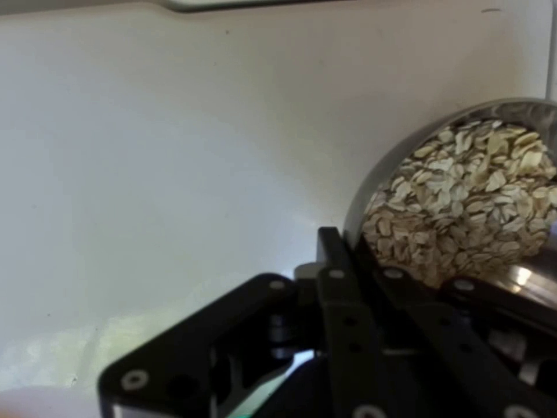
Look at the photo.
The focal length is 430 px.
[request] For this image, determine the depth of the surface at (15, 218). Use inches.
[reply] ~7.2 inches
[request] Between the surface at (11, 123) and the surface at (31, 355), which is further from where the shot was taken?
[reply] The surface at (31, 355)
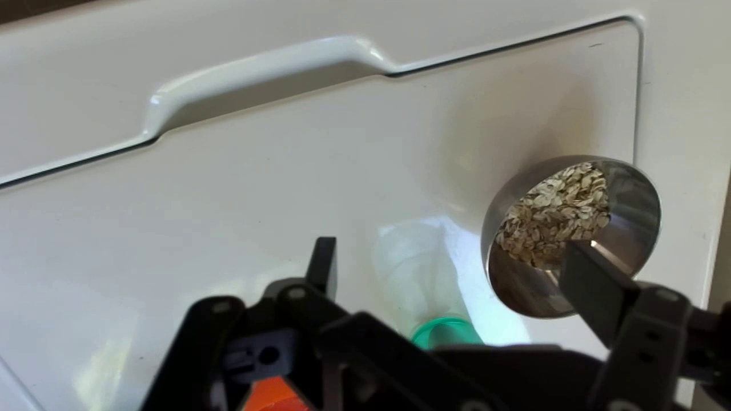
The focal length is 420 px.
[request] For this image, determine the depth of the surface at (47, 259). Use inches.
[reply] ~11.3 inches
